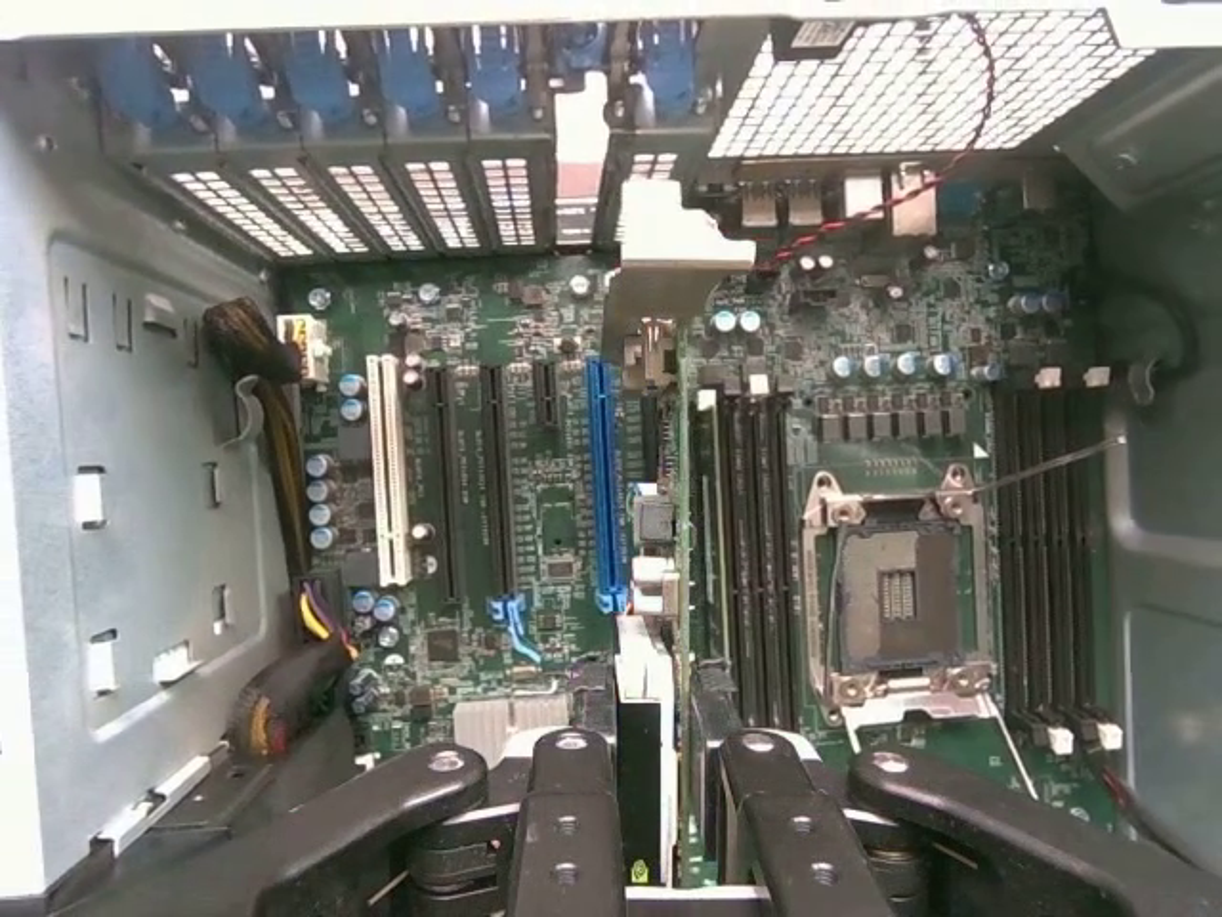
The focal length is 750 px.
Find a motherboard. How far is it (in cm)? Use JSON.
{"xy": [850, 373], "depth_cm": 30.1}
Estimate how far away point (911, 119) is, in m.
0.24
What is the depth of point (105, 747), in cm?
16.9
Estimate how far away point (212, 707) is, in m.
0.22
